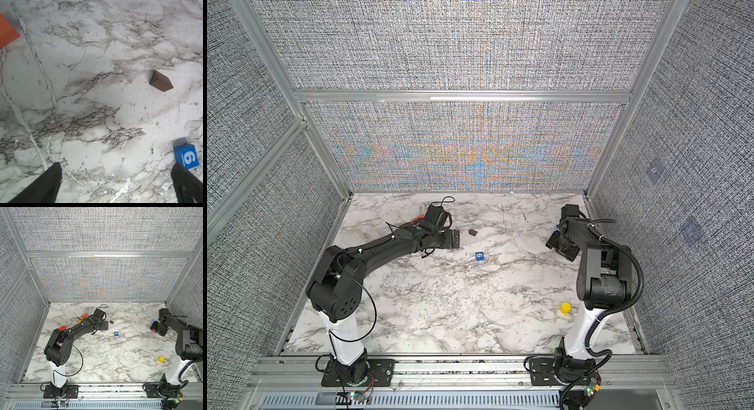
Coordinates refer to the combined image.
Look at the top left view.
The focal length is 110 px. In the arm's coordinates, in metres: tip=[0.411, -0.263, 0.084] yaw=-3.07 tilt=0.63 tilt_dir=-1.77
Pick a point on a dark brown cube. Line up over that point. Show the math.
Dark brown cube: pixel (161, 81)
Where the gripper would land: (105, 148)
Error right in the image ≈ 0.080 m
Error up in the image ≈ 0.093 m
Image right, in the arm's axes = (cos(yaw), sin(yaw)) = (cos(-3.07), sin(-3.07)) = (-0.997, -0.072)
Image up, in the arm's axes = (-sin(yaw), cos(yaw)) = (0.072, -0.997)
Move = error right · image right + error up · image up = 0.080 · (-0.997, -0.072) + 0.093 · (0.072, -0.997) = (-0.073, -0.098) m
Target = tip + move = (0.411, -0.263) + (-0.073, -0.098) = (0.338, -0.361) m
Distance to move = √((-0.073)² + (-0.098)²) = 0.122 m
Lined up before the move (within 0.02 m)? 0.122 ≥ 0.02, so no
